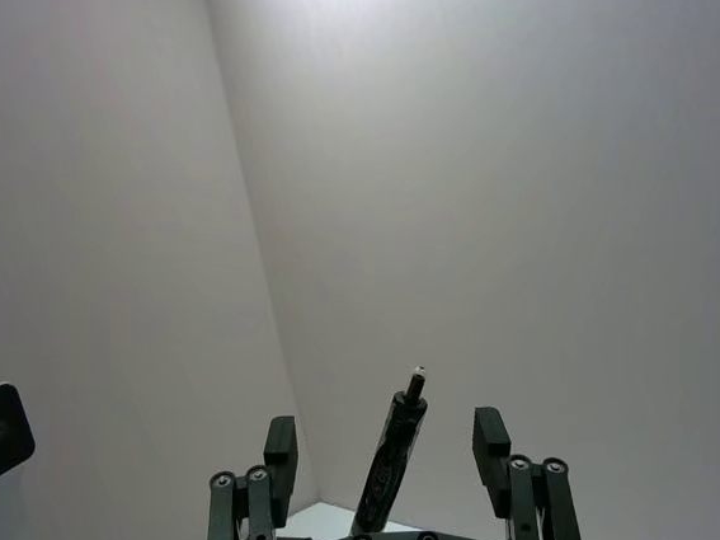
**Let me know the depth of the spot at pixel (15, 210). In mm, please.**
619 millimeters

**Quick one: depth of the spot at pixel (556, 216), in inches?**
19.2 inches

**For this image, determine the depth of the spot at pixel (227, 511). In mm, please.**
130 millimeters

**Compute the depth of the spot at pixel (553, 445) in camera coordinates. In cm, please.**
52.4 centimeters

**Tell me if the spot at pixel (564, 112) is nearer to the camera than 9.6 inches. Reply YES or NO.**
NO

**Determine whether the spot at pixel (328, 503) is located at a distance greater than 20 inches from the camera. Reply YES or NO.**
YES

